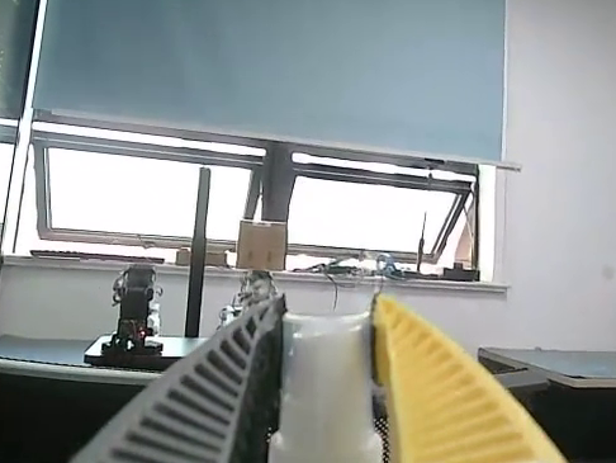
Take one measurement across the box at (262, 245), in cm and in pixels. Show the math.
Physical size ≈ 18.4 cm
Endpoints: (237, 244), (285, 247)
Size in the image = √((285 - 237)² + (247 - 244)²) = 48 px
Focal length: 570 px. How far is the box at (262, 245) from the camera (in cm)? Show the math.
Distance from the camera = focal length · physical size / size in the image = 570 · 18.4 / 48 = 218.5 cm
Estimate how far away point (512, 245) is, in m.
2.539
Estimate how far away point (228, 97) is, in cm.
225.0
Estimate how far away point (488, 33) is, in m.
2.621
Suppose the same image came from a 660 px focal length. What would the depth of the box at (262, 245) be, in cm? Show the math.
Distance from the camera = focal length · physical size / size in the image = 660 · 18.4 / 48 = 253.0 cm
